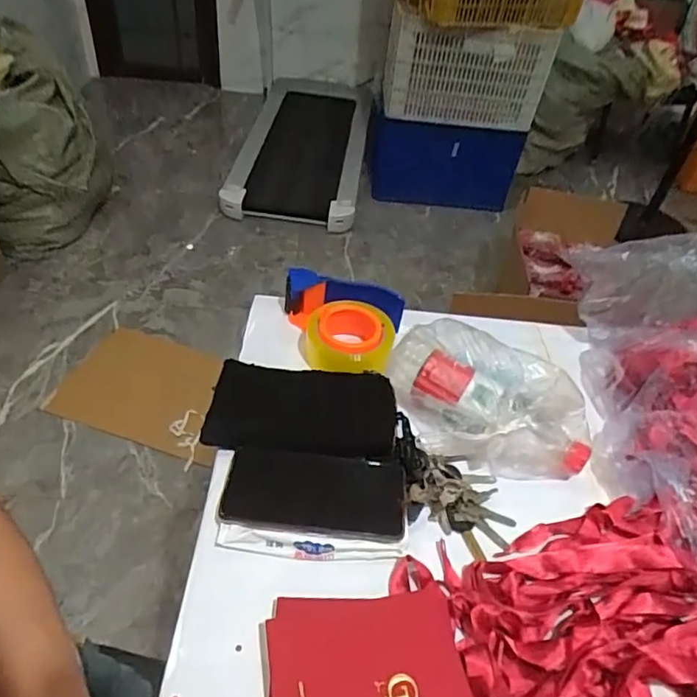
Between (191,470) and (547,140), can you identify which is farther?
(547,140)

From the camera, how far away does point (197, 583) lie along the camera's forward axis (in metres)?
0.473

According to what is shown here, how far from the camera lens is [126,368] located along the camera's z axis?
68.20 inches

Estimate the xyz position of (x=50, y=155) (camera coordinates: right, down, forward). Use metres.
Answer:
(-1.083, -0.700, 1.984)

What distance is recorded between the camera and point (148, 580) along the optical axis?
49.68 inches

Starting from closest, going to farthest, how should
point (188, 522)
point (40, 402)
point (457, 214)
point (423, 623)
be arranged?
point (423, 623) < point (188, 522) < point (40, 402) < point (457, 214)

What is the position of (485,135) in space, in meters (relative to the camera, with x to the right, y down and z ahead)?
(0.525, -0.814, 2.108)

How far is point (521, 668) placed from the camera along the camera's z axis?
438mm

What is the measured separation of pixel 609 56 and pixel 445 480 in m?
2.326

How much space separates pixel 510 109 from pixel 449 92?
0.740 feet

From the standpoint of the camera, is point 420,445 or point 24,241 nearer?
point 420,445

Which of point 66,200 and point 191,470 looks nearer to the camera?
point 191,470

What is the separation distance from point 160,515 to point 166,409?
43.7cm

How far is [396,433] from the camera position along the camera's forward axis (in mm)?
562

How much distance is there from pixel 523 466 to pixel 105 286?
1791 millimetres

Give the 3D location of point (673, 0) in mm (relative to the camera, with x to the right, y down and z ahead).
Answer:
(1280, -1369, 2182)

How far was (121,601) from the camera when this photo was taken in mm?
1231

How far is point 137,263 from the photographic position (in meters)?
2.019

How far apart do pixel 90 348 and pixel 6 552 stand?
1448 millimetres

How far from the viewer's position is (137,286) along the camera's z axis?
2013 mm

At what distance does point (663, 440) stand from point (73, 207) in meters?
2.091

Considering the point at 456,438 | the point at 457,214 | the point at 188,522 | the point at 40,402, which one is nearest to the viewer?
the point at 456,438

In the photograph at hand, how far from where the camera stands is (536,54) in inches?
71.42
